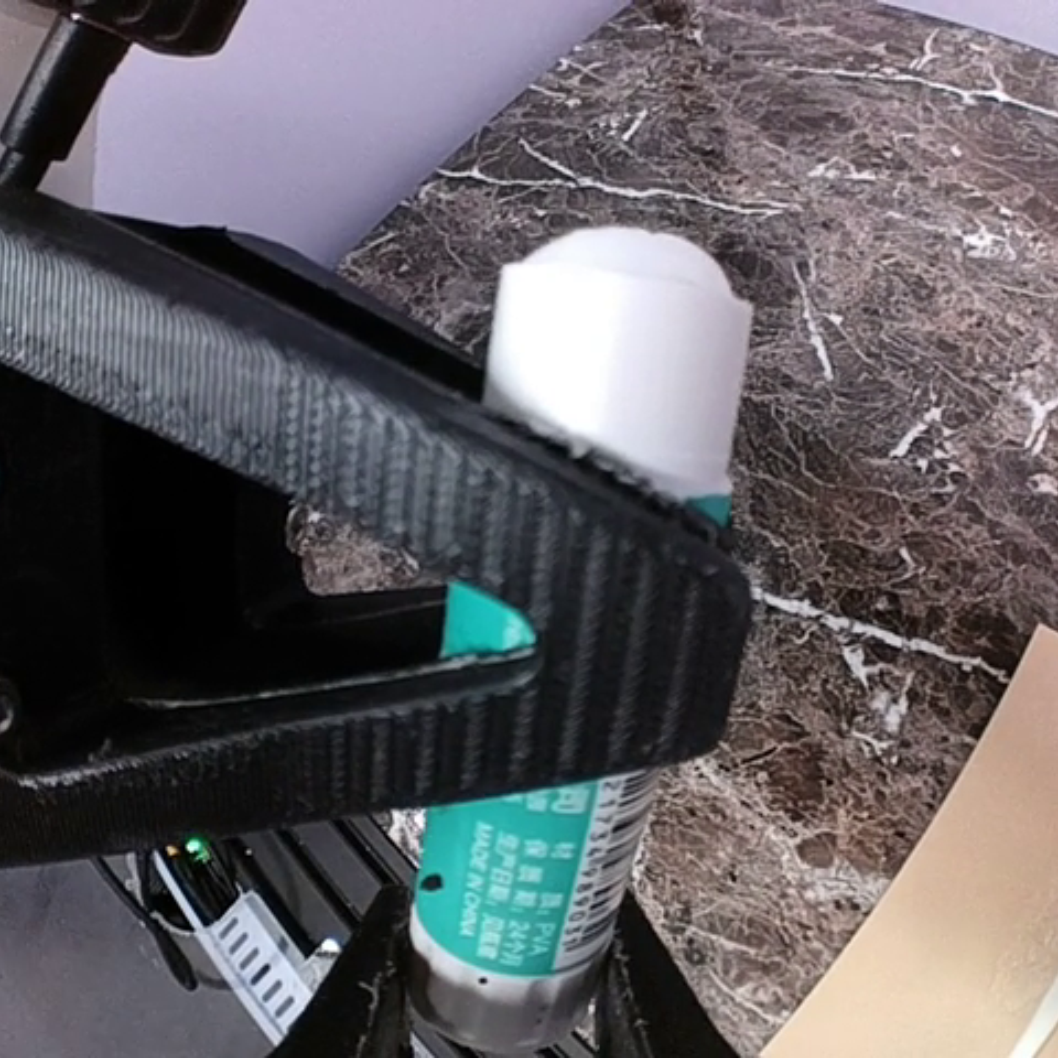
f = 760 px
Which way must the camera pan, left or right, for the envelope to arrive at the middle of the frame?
right
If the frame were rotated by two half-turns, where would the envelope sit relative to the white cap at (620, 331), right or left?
right
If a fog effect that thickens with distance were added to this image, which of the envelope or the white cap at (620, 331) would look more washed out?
the envelope
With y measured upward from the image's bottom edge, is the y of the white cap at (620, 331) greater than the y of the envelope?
yes
